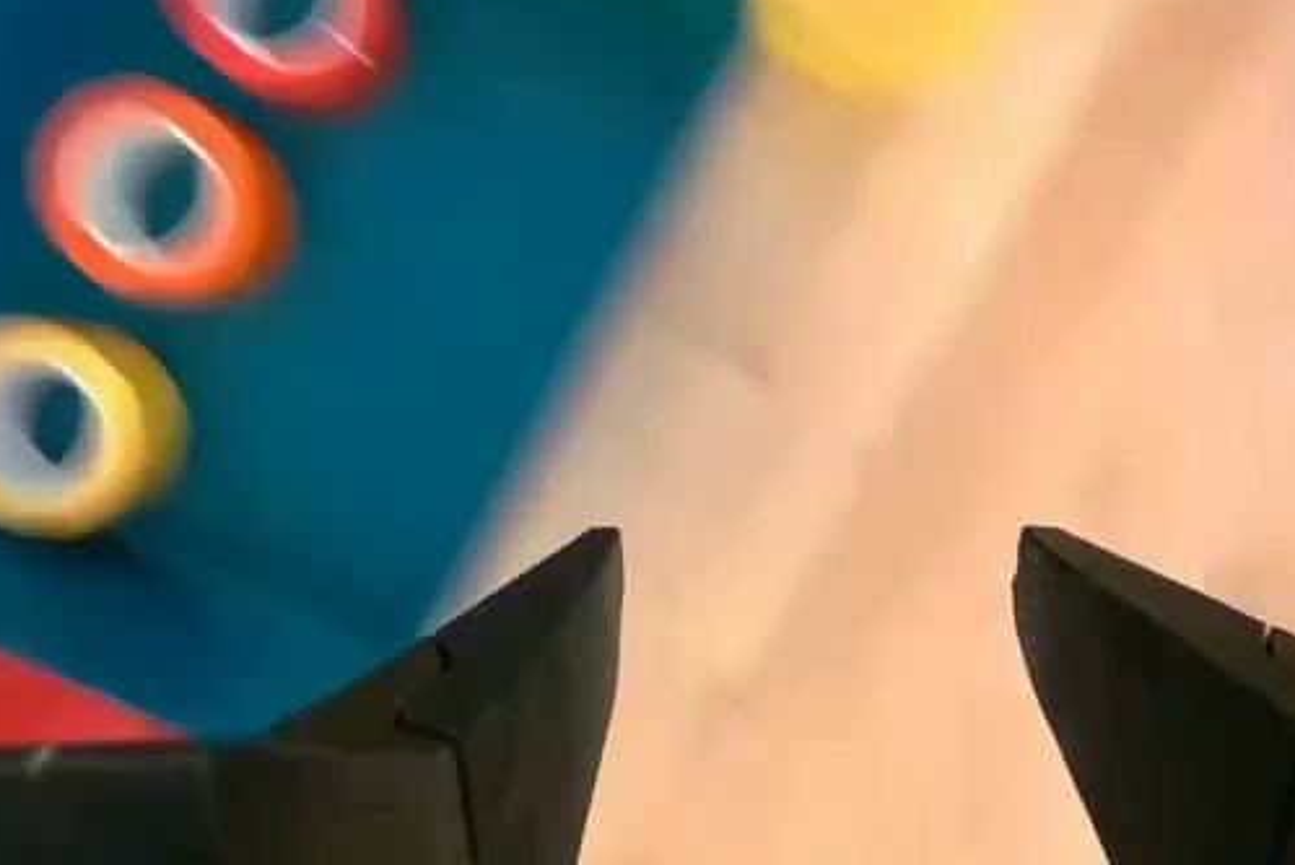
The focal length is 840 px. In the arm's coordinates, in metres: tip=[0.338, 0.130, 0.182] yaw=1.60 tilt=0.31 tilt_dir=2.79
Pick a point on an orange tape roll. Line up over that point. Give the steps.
Orange tape roll: pixel (123, 125)
Spot straight below the gripper: (702, 432)
Gap right in the picture ~ -0.173 m
Gap up in the picture ~ 0.096 m
Picture right, in the arm's axes = (cos(yaw), sin(yaw)) = (cos(1.60), sin(1.60)) = (-0.029, 1.000)
Picture up, in the arm's axes = (-sin(yaw), cos(yaw)) = (-1.000, -0.029)
Move = gap right * picture right + gap up * picture up = -0.173 * (-0.029, 1.000) + 0.096 * (-1.000, -0.029) = (-0.091, -0.176) m
Goal = tip + move = (0.338, 0.130) + (-0.091, -0.176) = (0.247, -0.046) m
Distance to move = sqrt((-0.091)**2 + (-0.176)**2) = 0.198 m
Lined up already (within 0.02 m)? 0.198 >= 0.02, so no
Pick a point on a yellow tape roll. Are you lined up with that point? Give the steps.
Yellow tape roll: pixel (60, 500)
Spot straight below the gripper: (702, 432)
Gap right in the picture ~ -0.197 m
Gap up in the picture ~ -0.016 m
Picture right, in the arm's axes = (cos(yaw), sin(yaw)) = (cos(1.60), sin(1.60)) = (-0.029, 1.000)
Picture up, in the arm's axes = (-sin(yaw), cos(yaw)) = (-1.000, -0.029)
Move = gap right * picture right + gap up * picture up = -0.197 * (-0.029, 1.000) + (-0.016) * (-1.000, -0.029) = (0.022, -0.197) m
Goal = tip + move = (0.338, 0.130) + (0.022, -0.197) = (0.360, -0.067) m
Distance to move = sqrt(0.022**2 + (-0.197)**2) = 0.198 m
Lined up (within 0.02 m)? 0.198 >= 0.02, so no
